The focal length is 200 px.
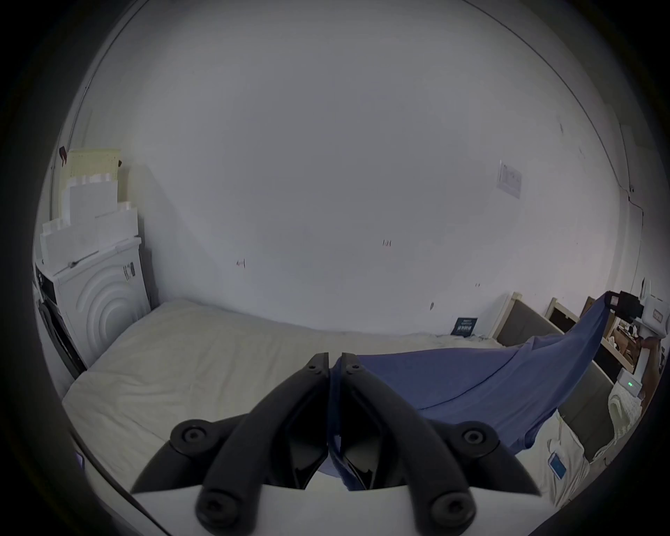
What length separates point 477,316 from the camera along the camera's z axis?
3.332ft

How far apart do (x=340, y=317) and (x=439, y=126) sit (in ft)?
3.440

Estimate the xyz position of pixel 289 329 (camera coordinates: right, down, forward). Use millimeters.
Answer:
(-223, 292, 905)

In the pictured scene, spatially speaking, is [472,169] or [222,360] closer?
[222,360]

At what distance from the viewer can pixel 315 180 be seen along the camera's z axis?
29.81 inches

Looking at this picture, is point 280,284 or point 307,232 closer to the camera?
point 307,232

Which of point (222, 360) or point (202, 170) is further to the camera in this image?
point (202, 170)

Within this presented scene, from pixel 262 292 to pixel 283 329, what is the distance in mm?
207

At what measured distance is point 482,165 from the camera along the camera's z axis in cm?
72.5

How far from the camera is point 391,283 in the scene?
3.010 ft

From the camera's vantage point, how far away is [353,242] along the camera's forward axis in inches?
33.41

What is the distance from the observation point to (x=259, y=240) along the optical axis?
32.89 inches

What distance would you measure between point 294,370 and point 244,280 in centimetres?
49.1

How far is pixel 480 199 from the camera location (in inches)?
30.85

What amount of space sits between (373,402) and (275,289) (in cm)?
90.1

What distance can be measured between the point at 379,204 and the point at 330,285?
419mm

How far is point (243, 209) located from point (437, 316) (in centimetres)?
113.2

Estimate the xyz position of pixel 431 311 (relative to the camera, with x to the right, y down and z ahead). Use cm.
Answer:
(51.9, 23.2, 98.2)

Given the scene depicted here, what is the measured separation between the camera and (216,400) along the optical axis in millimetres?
446

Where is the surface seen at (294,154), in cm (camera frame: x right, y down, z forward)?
(-16.8, -47.2, 71.7)

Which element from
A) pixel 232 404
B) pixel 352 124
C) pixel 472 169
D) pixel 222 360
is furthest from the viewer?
pixel 472 169

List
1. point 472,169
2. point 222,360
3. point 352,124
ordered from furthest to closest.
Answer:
point 472,169 → point 352,124 → point 222,360

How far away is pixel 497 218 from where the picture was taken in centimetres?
81.4
